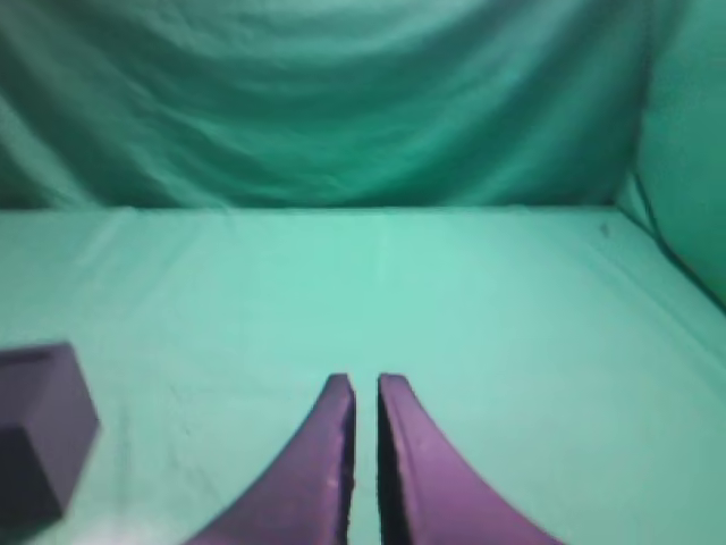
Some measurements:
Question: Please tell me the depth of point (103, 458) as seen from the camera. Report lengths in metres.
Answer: 0.378

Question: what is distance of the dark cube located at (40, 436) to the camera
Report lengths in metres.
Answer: 0.322

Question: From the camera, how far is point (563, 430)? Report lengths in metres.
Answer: 0.397

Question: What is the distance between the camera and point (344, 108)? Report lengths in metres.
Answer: 0.736

